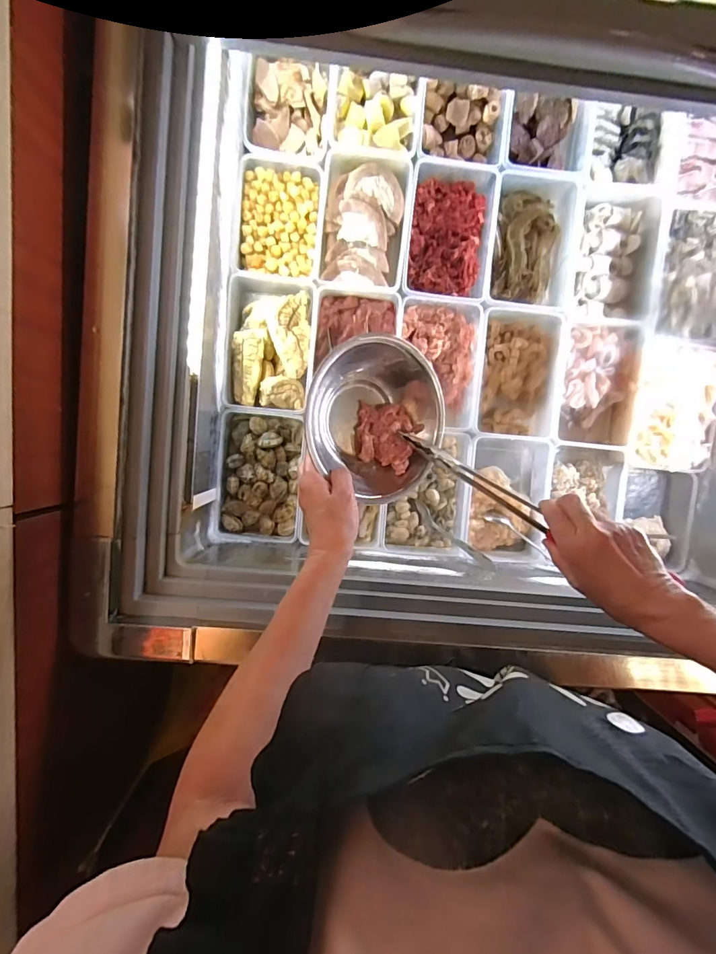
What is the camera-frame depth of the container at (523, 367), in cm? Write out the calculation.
Edges: (522, 315), (510, 434)
Actual span across the view ≈ 18.2 cm
Apparent span = sqrt((522 - 510)^2 + (434 - 315)^2) = 120 px
Focal length ≈ 440 px
Depth = focal length * actual span / apparent span = 440 * 18.2 / 120 = 66.7 cm
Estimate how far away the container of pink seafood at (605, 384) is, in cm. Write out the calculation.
Edges: (608, 325), (592, 443)
Actual span across the view ≈ 18.7 cm
Apparent span = sqrt((608 - 592)^2 + (443 - 325)^2) = 119 px
Depth = focal length * actual span / apparent span = 440 * 18.7 / 119 = 69.1 cm
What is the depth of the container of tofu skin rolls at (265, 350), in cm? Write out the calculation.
Edges: (276, 293), (267, 408)
Actual span across the view ≈ 16.8 cm
Apparent span = sqrt((276 - 267)^2 + (408 - 293)^2) = 115 px
Depth = focal length * actual span / apparent span = 440 * 16.8 / 115 = 64.3 cm
